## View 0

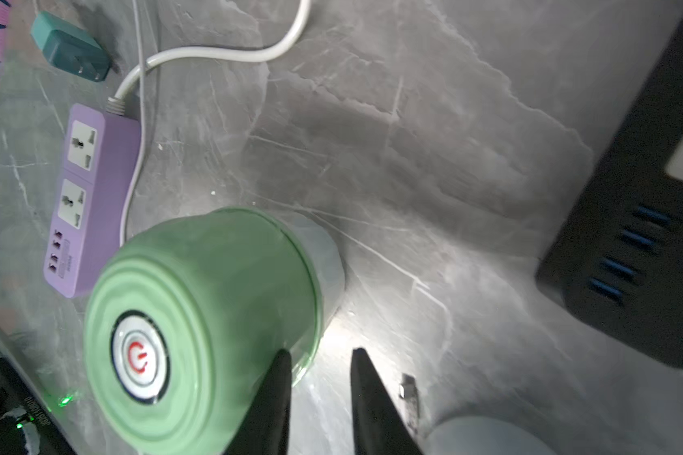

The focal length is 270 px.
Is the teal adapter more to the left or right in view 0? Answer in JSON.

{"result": "left"}

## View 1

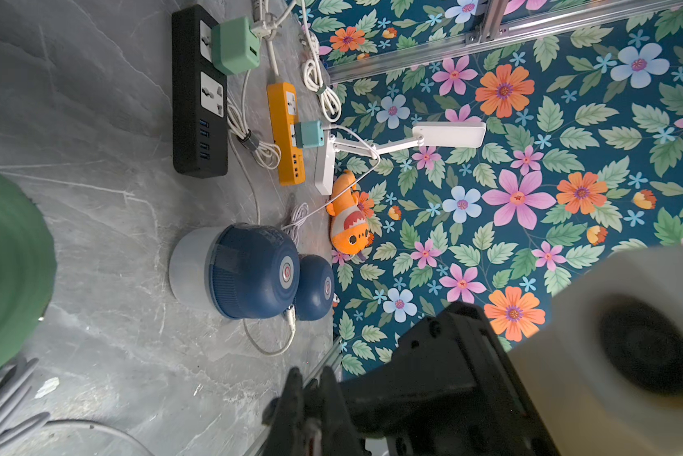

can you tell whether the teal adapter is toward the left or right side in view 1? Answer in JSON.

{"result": "left"}

